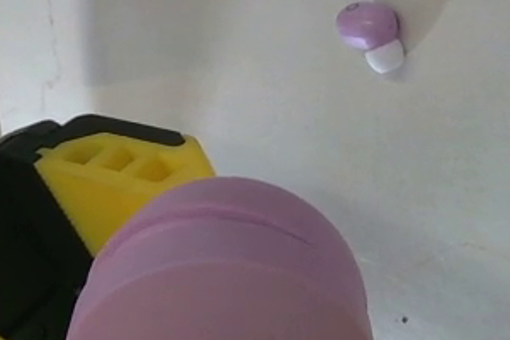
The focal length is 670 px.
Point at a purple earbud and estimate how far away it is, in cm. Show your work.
Pixel: (366, 22)
Edges: (348, 7), (404, 59)
Apparent size = sqrt((404 - 348)**2 + (59 - 7)**2) = 76 px
True size ~ 2.5 cm
Depth = focal length * true size / apparent size = 670 * 2.5 / 76 = 22.0 cm
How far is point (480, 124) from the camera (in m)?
0.20
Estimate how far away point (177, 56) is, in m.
0.35
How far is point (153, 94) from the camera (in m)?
0.39
